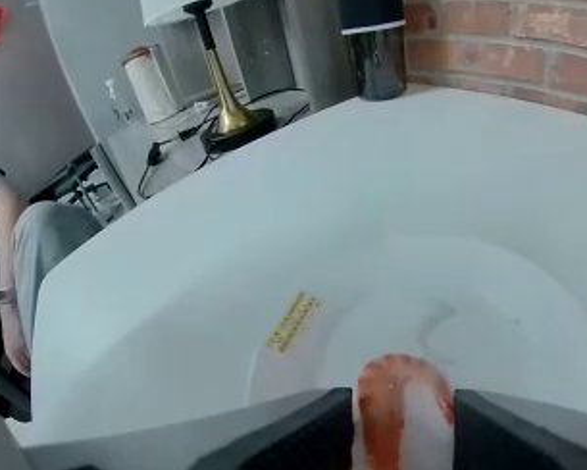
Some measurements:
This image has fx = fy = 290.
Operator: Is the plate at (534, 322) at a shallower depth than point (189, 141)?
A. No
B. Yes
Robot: B.
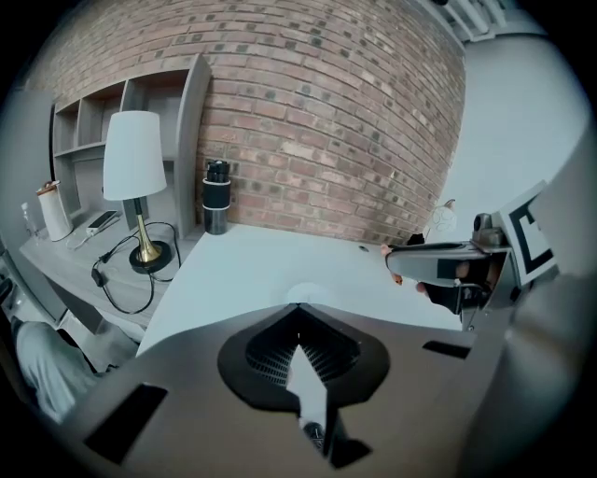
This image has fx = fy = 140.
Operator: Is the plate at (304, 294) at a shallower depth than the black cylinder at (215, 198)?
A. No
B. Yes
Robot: B.
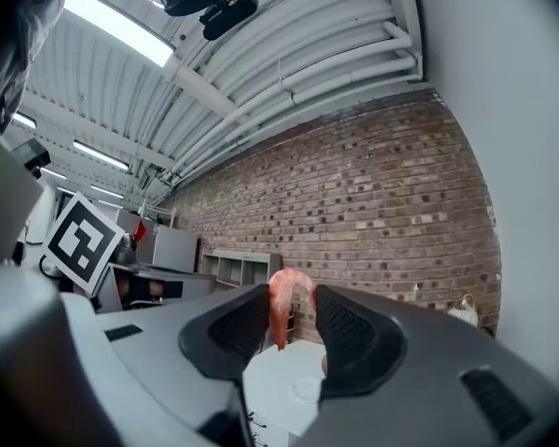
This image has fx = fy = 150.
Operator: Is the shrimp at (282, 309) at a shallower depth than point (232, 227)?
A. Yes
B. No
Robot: A.
